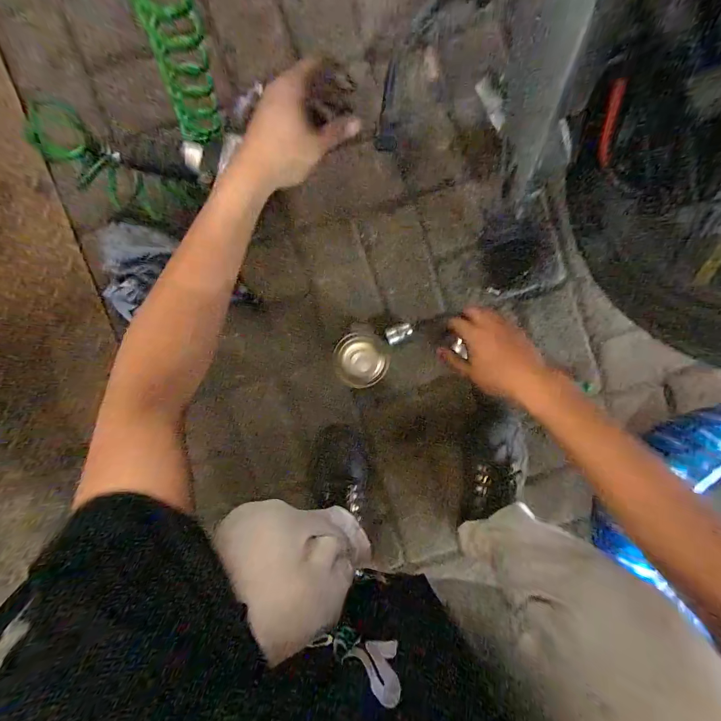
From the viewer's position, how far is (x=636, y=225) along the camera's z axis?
361 mm

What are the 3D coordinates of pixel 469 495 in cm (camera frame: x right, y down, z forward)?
(17.6, 21.8, 50.3)

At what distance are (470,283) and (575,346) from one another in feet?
0.74

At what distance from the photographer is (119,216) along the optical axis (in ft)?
1.59

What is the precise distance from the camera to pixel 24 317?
53.6 cm

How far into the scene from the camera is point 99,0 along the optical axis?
0.50 metres

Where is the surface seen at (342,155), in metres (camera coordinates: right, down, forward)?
(-0.030, -0.331, 0.503)

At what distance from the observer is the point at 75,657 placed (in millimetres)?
298

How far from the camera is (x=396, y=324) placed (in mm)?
521

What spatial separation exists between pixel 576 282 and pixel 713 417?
28.4 centimetres

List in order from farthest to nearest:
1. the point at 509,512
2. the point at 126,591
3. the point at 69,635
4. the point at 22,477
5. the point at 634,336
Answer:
the point at 634,336
the point at 22,477
the point at 509,512
the point at 126,591
the point at 69,635

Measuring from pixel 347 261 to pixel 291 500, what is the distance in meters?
0.41

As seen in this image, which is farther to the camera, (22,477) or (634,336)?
(634,336)

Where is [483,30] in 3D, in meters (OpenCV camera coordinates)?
(0.177, -0.475, 0.448)

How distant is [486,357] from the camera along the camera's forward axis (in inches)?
12.85

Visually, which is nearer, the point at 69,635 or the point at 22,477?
the point at 69,635

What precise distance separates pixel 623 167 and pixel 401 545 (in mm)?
654

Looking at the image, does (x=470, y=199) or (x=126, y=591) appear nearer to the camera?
(x=126, y=591)

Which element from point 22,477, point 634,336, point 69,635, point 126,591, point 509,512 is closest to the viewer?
point 69,635

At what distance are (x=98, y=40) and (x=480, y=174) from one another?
660 mm

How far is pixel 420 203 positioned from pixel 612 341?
42.3 centimetres

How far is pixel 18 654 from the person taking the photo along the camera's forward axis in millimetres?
274

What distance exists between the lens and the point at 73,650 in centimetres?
29.9
